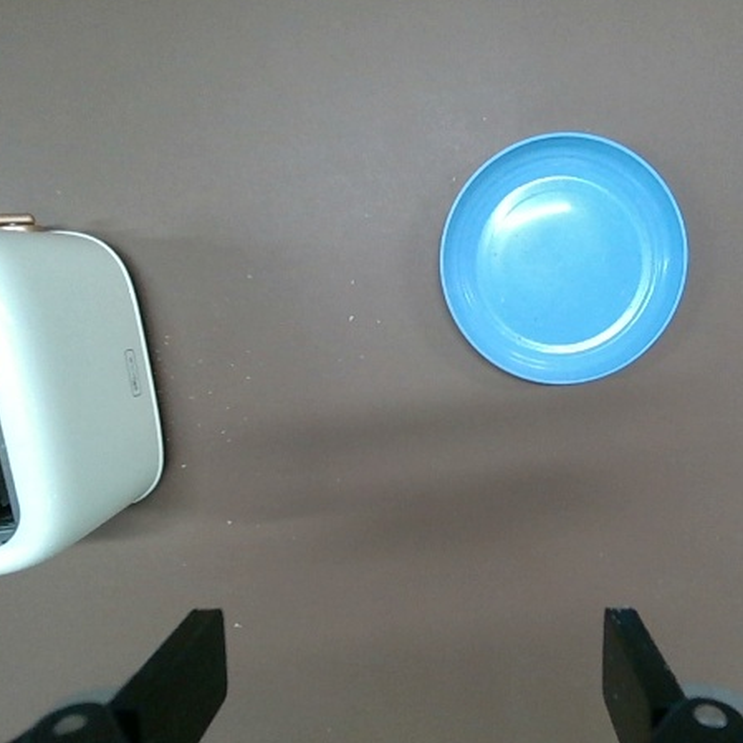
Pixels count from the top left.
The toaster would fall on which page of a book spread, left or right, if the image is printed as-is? left
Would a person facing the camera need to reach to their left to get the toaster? no
